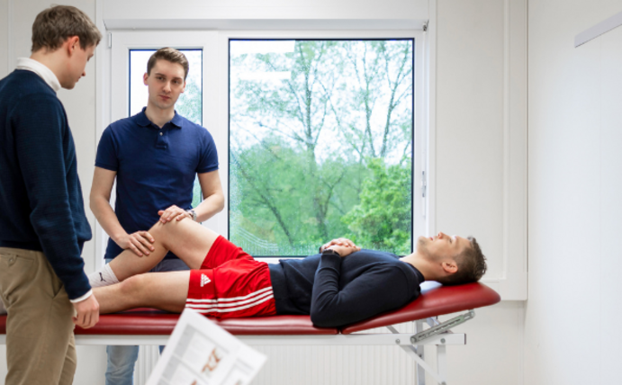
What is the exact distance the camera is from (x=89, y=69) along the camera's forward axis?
247 centimetres

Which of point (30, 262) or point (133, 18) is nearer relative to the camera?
point (30, 262)

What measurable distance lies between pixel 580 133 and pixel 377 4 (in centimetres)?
118

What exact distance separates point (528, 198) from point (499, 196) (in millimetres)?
144

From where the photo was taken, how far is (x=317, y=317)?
147 cm

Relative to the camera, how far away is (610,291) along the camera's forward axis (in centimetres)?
175

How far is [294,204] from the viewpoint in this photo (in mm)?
2645

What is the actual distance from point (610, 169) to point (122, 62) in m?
2.38

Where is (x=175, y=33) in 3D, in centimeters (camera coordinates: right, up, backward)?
(-73, 86, -253)

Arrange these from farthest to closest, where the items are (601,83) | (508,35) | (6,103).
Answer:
(508,35), (601,83), (6,103)

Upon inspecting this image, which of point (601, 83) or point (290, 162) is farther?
point (290, 162)

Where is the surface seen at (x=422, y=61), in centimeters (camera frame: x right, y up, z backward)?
(62, 72, -258)

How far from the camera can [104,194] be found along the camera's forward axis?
1881 millimetres

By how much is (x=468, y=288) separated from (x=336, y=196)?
116 cm

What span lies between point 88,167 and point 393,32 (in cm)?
180

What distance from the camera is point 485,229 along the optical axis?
2.44 metres

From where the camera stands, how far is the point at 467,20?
244 cm

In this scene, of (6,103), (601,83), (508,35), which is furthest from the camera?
(508,35)

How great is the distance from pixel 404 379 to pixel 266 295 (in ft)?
3.79

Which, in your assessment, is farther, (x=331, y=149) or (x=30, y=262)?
(x=331, y=149)

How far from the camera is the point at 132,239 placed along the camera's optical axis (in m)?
1.71

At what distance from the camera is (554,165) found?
7.13 feet

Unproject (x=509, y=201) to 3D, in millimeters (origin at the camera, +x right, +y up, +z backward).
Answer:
(1033, -49, -2424)
